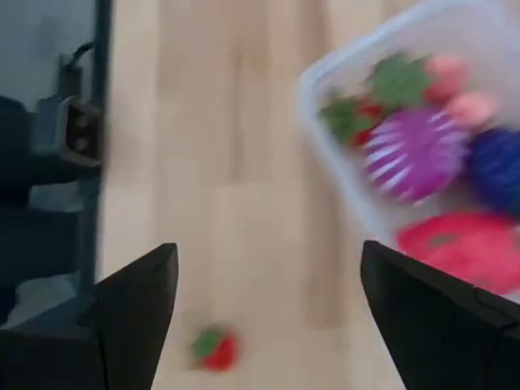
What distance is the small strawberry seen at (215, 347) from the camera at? It's 22.2 centimetres away.
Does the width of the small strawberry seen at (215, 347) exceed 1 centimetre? yep
